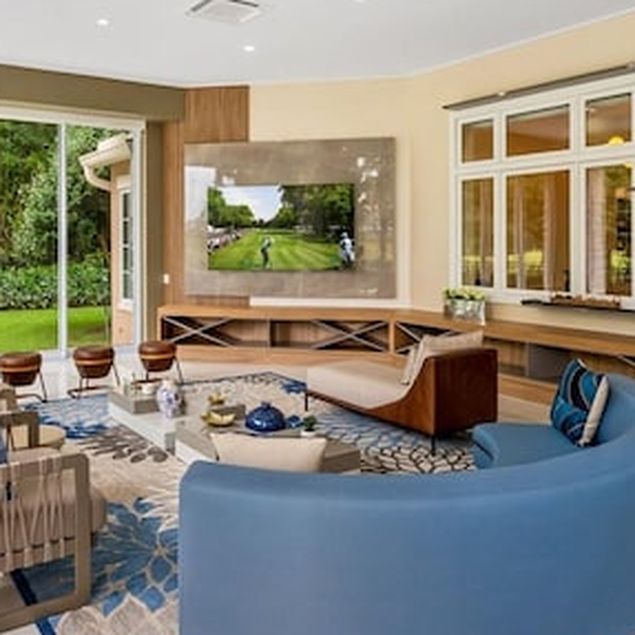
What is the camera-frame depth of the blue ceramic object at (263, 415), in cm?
428.9
